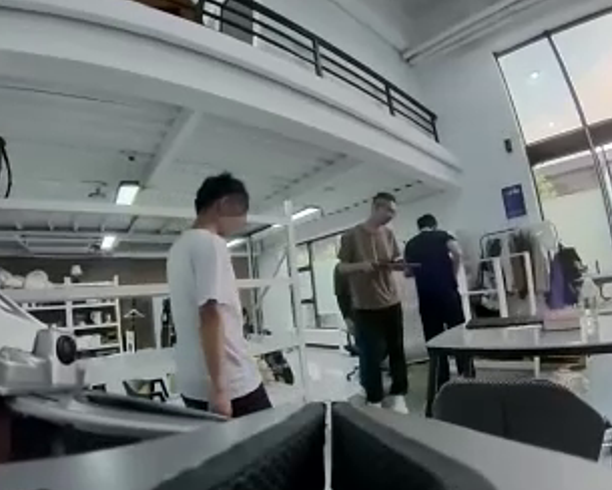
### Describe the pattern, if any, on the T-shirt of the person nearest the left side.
Plain white, no visible pattern

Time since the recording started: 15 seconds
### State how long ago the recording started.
The recording started 15 seconds ago.

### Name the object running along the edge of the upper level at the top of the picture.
A black railing

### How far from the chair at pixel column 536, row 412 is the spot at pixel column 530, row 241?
Approx. 3.91 meters

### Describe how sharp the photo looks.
Slightly blurry and low resolution

